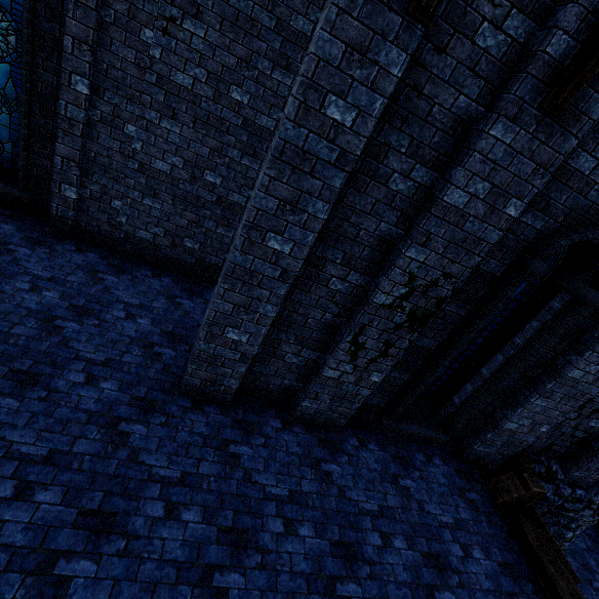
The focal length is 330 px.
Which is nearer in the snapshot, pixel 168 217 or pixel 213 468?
pixel 213 468

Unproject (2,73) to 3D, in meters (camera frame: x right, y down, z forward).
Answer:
(-5.20, -3.97, 5.73)

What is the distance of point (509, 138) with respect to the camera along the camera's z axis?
3.35 m

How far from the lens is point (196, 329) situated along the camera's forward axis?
6.38 m

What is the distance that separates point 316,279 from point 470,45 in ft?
9.60

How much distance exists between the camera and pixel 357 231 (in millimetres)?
4117

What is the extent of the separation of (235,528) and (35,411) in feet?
9.25

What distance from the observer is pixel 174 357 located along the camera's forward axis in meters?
5.63

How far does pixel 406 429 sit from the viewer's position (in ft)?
19.6

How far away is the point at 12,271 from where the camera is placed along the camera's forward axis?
5.57 m

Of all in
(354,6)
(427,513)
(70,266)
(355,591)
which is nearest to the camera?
(354,6)

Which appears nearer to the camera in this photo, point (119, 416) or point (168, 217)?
point (119, 416)

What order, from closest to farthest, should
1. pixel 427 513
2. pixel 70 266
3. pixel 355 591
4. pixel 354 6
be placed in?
pixel 354 6
pixel 355 591
pixel 427 513
pixel 70 266

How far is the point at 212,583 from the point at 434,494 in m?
3.97

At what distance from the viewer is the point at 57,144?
5947 millimetres

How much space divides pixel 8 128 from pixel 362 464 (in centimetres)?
893

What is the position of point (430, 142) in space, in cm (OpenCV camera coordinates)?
(144, -174, 359)

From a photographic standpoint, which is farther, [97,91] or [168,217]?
[168,217]

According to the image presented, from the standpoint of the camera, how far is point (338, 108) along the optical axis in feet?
10.2

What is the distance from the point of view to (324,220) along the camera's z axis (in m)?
3.74

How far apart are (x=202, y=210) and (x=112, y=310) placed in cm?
262

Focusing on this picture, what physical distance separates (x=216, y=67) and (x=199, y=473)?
632 cm

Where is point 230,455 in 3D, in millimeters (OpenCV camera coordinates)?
(-980, 2211, 4685)
